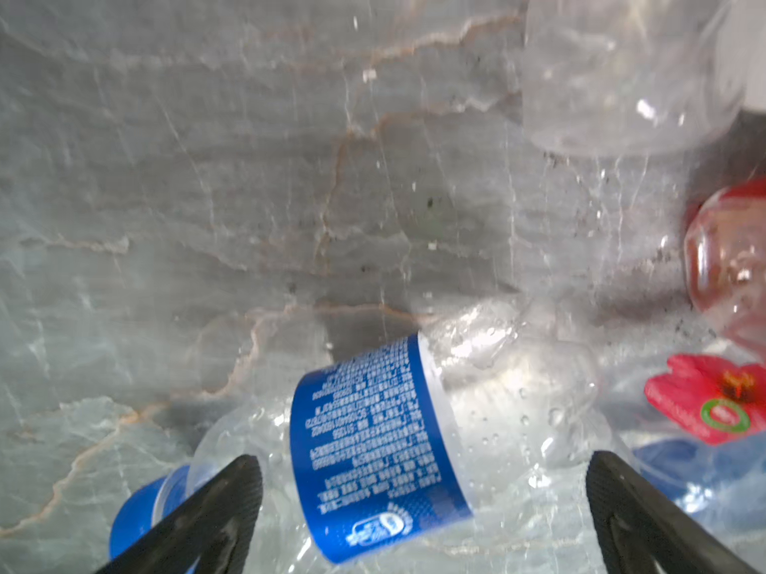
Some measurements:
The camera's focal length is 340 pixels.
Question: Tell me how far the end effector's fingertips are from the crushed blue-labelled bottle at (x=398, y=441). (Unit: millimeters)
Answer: about 12 mm

